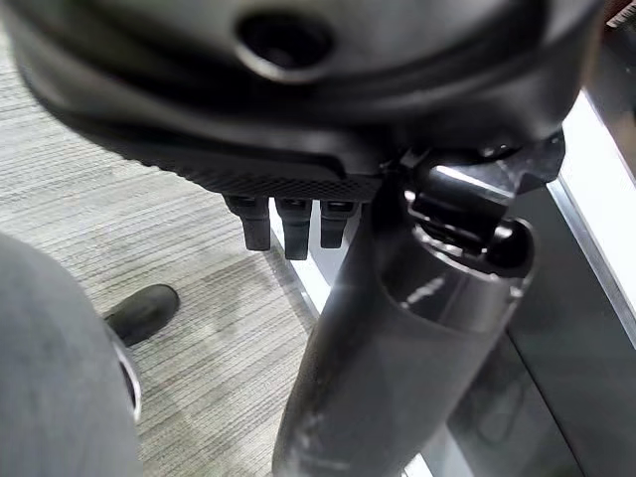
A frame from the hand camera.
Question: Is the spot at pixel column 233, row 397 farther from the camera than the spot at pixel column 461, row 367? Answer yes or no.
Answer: Yes

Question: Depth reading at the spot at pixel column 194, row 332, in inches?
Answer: 21.7 in from the camera.

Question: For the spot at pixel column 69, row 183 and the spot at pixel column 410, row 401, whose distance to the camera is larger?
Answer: The spot at pixel column 69, row 183 sits farther back.

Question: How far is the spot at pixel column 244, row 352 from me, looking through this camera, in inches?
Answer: It's 22.8 in away.

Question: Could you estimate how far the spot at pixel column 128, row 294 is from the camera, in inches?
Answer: Approximately 20.8 in.

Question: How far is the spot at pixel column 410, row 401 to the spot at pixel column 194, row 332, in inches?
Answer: 22.1 in

